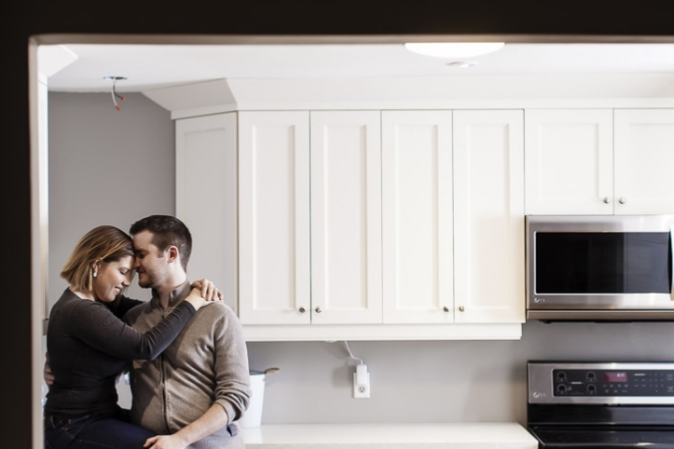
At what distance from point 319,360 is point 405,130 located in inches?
42.6

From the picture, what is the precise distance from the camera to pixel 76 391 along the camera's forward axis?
2.25 metres

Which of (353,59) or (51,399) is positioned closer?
(51,399)

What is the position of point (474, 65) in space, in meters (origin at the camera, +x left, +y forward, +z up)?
(-0.52, 2.95, 0.60)

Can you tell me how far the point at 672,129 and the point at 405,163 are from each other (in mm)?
1096

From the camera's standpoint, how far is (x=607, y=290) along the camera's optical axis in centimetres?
308

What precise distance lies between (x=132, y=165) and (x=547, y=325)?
1978mm

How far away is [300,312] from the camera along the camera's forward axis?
10.5ft

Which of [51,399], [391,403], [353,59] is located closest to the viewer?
[51,399]

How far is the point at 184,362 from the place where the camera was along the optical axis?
92.5 inches

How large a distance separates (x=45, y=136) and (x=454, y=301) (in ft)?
5.39

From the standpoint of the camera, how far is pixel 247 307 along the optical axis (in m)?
3.21

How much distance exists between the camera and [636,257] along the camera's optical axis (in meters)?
3.08

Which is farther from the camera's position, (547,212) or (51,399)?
(547,212)

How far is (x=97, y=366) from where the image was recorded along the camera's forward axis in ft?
7.42

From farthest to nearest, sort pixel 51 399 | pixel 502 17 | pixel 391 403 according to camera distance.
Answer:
pixel 391 403 > pixel 51 399 > pixel 502 17

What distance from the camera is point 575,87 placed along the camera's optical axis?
3.09 meters

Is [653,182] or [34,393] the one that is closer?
[34,393]

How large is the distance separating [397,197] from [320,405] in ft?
3.31

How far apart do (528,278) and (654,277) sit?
0.51 meters

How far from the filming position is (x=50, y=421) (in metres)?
2.25

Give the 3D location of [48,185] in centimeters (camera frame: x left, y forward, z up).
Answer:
(129, 361, 17)

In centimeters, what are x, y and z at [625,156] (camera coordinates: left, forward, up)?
(-117, 314, 28)
